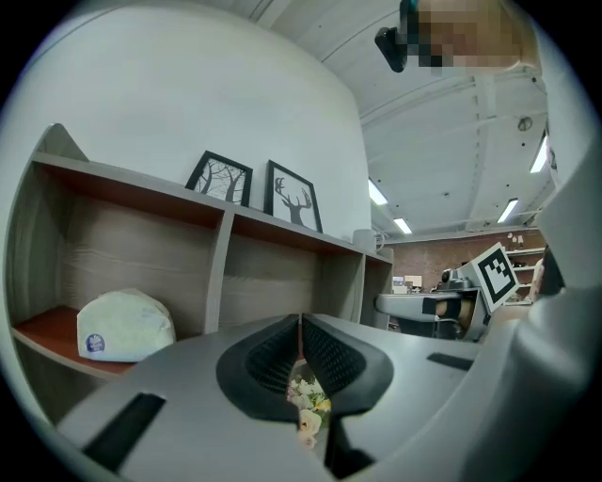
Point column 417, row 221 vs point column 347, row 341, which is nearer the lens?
The closer one is point column 347, row 341.

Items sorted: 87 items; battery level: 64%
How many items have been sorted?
87 items have been sorted.

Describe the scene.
A gripper is in front of a grey wooden shelf unit with reddish-brown surfaces, and some flowers are visible between its jaws. A white package sits in the shelf, and two framed pictures and a mug stand on top. In the background is a room with ceiling lights, a brick-coloured wall and a black-and-white square marker.

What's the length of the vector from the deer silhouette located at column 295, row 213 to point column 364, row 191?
approx 53.9 centimeters

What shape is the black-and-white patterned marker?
The marker is square.

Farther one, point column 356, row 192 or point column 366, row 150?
Point column 366, row 150 is more distant.

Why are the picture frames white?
The picture frames are actually black, not white.

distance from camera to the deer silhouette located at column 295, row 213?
It's about 32.0 centimeters away.

